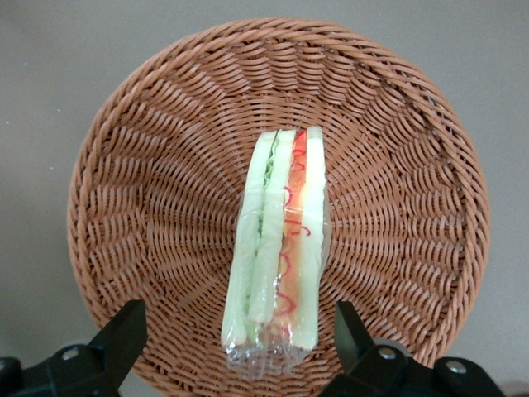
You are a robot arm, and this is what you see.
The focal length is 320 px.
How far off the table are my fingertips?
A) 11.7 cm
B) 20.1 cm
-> A
